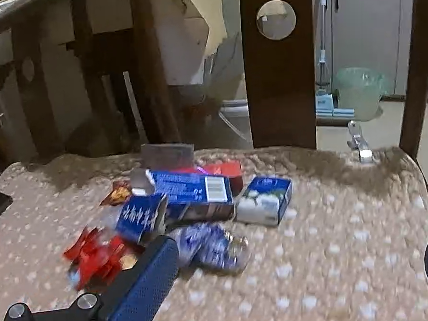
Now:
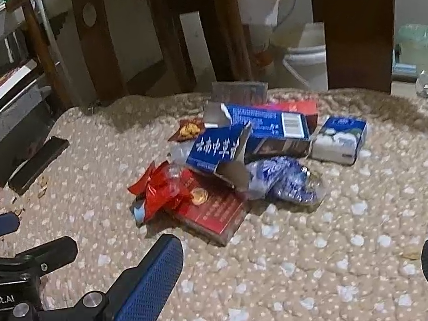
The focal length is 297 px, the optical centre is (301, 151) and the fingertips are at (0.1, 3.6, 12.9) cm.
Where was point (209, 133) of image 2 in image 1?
[133, 201]
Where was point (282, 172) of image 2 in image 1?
[204, 239]
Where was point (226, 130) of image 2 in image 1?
[149, 198]
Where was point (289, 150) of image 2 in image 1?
[214, 214]
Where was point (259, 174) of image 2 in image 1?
[183, 242]
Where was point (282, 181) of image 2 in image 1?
[205, 248]
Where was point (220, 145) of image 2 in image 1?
[142, 215]
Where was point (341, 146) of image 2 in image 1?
[263, 209]
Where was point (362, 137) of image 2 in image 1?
[287, 197]
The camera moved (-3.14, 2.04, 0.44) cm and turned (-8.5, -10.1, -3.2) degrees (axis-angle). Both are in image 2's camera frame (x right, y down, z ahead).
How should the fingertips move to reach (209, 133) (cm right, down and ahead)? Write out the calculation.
Match in image 1: (133, 201)
Lens distortion: too large to triangulate
Depth ≈ 30.3 cm
Right of the camera ≈ -9.8 cm
Down from the camera ≈ -1.9 cm
From the fingertips = (right, down, depth) - fingertips = (-9.8, -1.9, 30.3) - (0.1, 3.6, 12.9) = (-9.9, -5.5, 17.4) cm
Between the fingers? no
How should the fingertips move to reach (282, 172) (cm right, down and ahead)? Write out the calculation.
Match in image 1: (204, 239)
Lens distortion: too large to triangulate
Depth ≈ 30.0 cm
Right of the camera = (x - centre x) · depth / focal length = (282 - 301) · 30.0 / 297 = -1.9 cm
Down from the camera = (y - centre y) · depth / focal length = (172 - 151) · 30.0 / 297 = 2.1 cm
From the fingertips = (right, down, depth) - fingertips = (-1.9, 2.1, 30.0) - (0.1, 3.6, 12.9) = (-2.0, -1.5, 17.1) cm
Between the fingers? no
